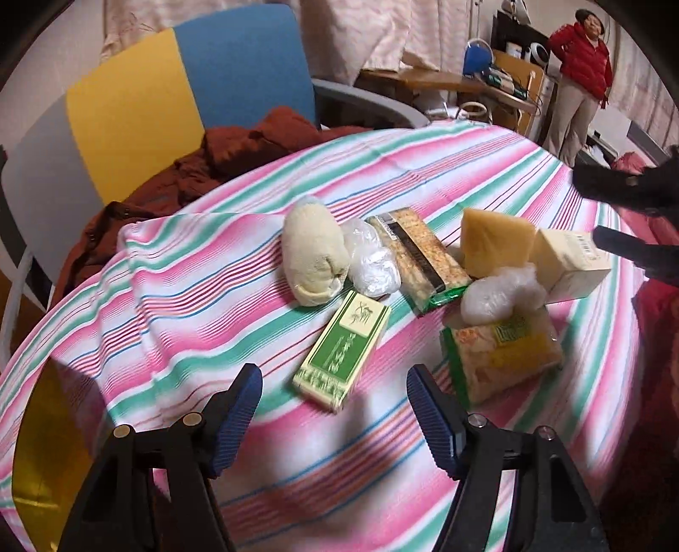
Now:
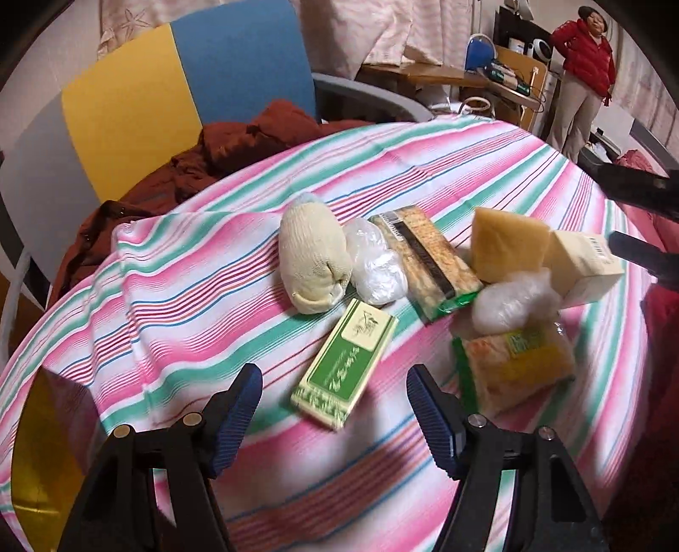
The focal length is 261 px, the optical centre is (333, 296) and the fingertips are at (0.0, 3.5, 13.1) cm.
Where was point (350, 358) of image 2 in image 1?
[347, 343]
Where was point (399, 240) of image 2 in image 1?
[393, 239]
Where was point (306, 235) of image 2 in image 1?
[307, 234]
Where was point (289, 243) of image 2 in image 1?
[292, 241]
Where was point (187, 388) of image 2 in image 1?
[195, 374]
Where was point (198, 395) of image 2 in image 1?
[205, 380]
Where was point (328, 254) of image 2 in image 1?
[327, 250]
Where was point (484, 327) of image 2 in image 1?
[472, 317]
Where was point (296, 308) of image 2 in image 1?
[298, 300]
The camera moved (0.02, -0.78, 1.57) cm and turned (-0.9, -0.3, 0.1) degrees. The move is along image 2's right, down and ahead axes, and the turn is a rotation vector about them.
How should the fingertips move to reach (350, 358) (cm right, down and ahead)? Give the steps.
Match in image 1: (347, 343)
Lens distortion: small
Without the rotation = (347, 343) rotated by (0.9, 0.3, -0.1) degrees = (348, 339)
Parallax in y = 339 - 358 = -19 px
Pixels from centre = 339 - 296 = 43 px
Depth = (focal length × move down - pixels from centre × move ahead) / parallax = (261 × (-0.78) - 43 × 1.57) / (-19) = (-203.58 - 67.51) / (-19) = -271.09 / (-19) = 14.3 cm
Right of the camera = (x - centre x) × depth / focal length = (350 - 333) × 14.3 / 261 = 0.9 cm
Down from the camera = (y - centre y) × depth / focal length = (358 - 296) × 14.3 / 261 = 3.4 cm
From the fingertips = (right, down, depth) - fingertips = (0.9, 3.4, 14.3) - (0.0, 3.5, 13.1) = (0.9, -0.1, 1.2) cm
Between the fingers? maybe
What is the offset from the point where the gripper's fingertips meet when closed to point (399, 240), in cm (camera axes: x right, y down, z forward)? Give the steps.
Match in image 1: (393, 239)
Lens distortion: small
Without the rotation = (393, 239) rotated by (0.9, 0.3, -0.1) degrees = (395, 235)
Parallax in y = 235 - 240 = -5 px, too small to triangulate
Depth ≈ 19.4 cm
Right of the camera ≈ 5.0 cm
Down from the camera ≈ -4.4 cm
From the fingertips = (right, down, depth) - fingertips = (5.0, -4.4, 19.4) - (0.0, 3.5, 13.1) = (5.0, -7.9, 6.3) cm
Between the fingers? no
